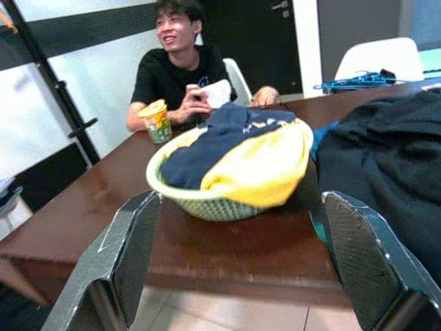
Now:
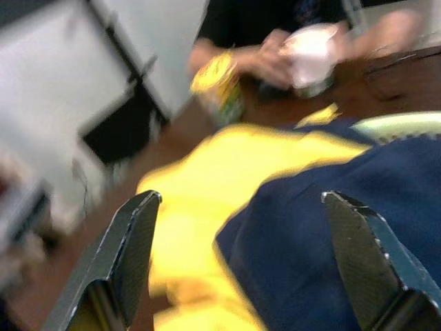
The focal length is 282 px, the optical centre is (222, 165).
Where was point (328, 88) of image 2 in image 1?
hidden
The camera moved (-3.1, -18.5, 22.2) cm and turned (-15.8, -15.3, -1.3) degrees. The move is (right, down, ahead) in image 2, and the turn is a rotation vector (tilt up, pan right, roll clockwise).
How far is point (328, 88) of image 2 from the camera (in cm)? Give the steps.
Same point in image 1: hidden, so can't triangulate
Depth ≈ 48.8 cm
